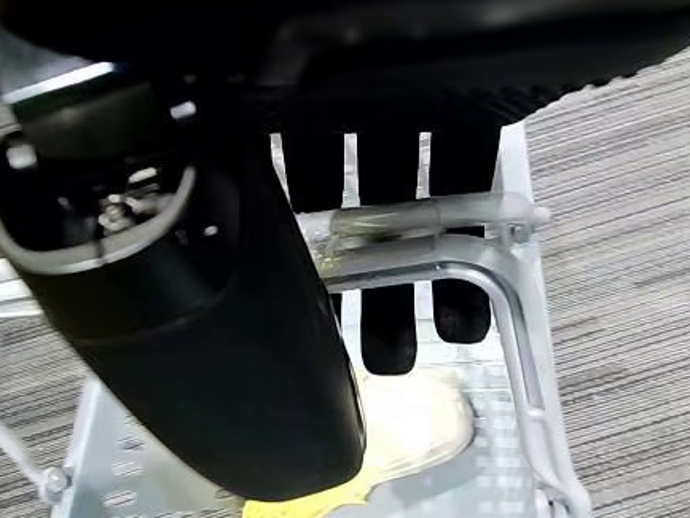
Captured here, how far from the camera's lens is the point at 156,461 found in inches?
12.74

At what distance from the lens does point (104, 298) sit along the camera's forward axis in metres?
0.051

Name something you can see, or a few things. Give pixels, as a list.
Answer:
- handle [434, 225]

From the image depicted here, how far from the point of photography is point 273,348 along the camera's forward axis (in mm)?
63

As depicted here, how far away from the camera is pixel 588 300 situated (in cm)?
62.3

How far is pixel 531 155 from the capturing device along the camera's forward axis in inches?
29.50

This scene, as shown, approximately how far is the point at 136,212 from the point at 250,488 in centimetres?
5.7

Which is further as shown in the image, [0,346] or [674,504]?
[0,346]

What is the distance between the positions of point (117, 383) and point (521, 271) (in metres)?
0.083

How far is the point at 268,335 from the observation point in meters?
0.062

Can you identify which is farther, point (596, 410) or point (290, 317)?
point (596, 410)

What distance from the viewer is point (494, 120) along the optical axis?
3.20 inches

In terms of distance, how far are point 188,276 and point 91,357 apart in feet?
0.057

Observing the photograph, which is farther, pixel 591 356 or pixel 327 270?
pixel 591 356

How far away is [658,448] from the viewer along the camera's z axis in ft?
1.729

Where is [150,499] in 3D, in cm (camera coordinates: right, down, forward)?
(-12.8, 15.9, 31.4)

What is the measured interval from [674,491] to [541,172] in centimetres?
44.7

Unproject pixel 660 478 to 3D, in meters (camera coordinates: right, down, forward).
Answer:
(0.344, 0.240, 0.512)
